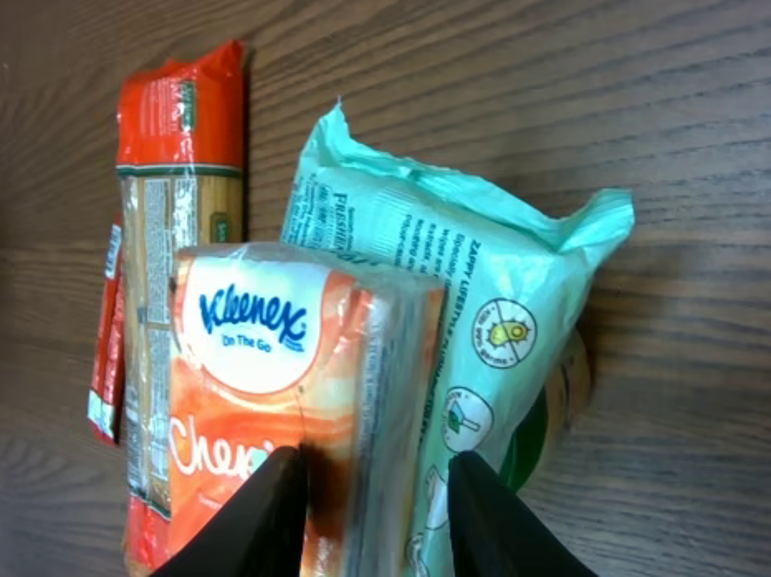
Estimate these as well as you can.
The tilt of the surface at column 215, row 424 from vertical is 86°.
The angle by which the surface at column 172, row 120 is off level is 15°.
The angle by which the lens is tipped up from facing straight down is 33°.
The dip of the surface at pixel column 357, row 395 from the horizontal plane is 32°.
